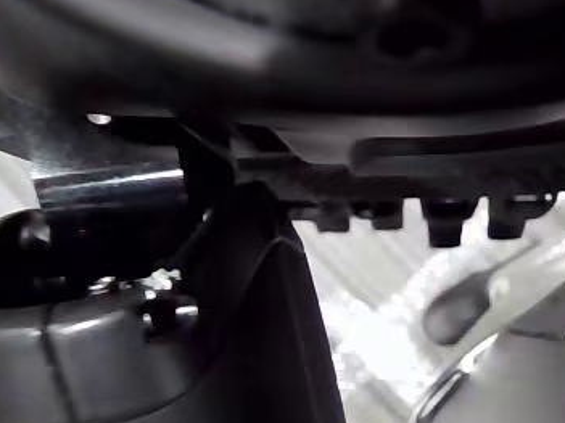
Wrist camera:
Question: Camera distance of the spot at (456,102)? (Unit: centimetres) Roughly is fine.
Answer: 5 centimetres

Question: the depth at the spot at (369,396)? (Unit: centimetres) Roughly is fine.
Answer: 62 centimetres

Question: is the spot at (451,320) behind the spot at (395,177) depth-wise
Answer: Yes

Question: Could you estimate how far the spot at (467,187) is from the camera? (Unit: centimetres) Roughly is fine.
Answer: 7 centimetres

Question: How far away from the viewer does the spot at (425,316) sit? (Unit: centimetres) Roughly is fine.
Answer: 59 centimetres

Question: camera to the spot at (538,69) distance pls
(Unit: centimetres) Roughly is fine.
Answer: 4 centimetres

